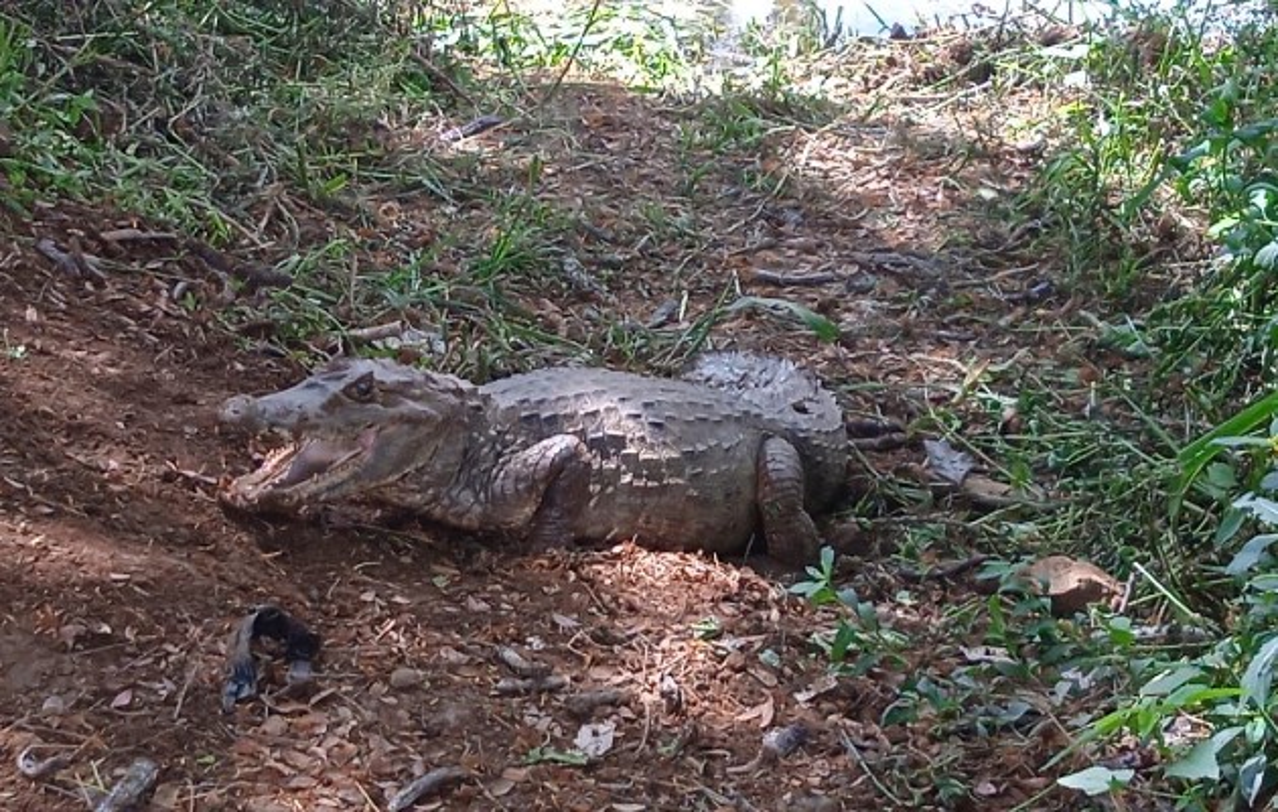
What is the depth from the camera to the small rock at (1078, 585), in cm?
371.7
